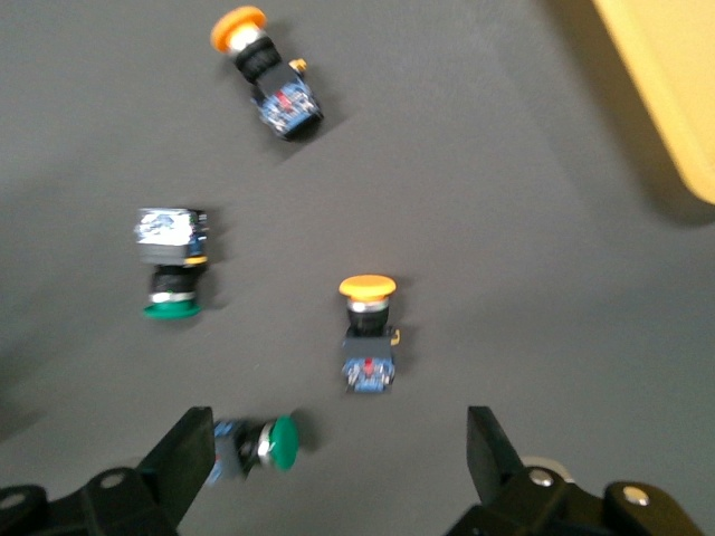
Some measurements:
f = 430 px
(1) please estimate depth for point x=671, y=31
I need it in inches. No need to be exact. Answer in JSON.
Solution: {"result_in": 11}
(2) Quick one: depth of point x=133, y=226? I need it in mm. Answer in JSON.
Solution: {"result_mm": 327}
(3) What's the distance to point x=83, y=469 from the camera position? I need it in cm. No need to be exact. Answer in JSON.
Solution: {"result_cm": 36}
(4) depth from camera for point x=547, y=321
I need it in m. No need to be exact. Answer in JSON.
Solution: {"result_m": 0.32}
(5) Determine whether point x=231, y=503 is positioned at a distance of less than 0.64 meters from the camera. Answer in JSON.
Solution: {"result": true}
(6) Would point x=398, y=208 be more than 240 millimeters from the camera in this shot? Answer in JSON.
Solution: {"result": true}
